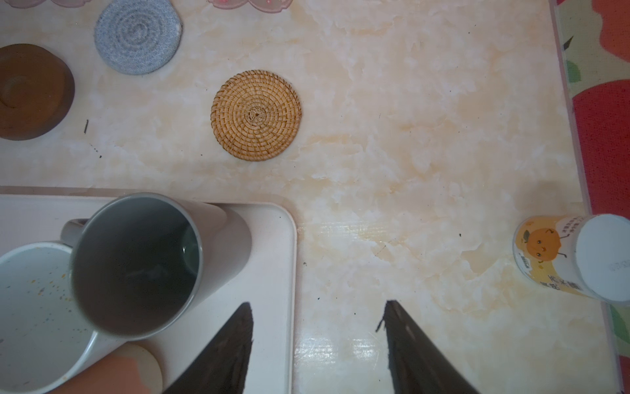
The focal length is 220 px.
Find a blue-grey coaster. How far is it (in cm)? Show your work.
Pixel: (138, 26)
Edges: (94, 37), (180, 37)
Size in the image = 180 - 94 = 86 px
Actual size ≈ 10.5 cm
Depth = focal length × actual size / size in the image = 220 × 10.5 / 86 = 26.9 cm
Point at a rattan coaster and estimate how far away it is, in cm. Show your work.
Pixel: (257, 110)
Edges: (244, 159), (266, 71)
Size in the image = √((266 - 244)² + (159 - 71)²) = 91 px
Actual size ≈ 10.7 cm
Depth = focal length × actual size / size in the image = 220 × 10.7 / 91 = 25.9 cm
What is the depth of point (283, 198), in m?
0.26
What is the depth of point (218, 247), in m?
0.16
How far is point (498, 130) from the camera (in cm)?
27.9
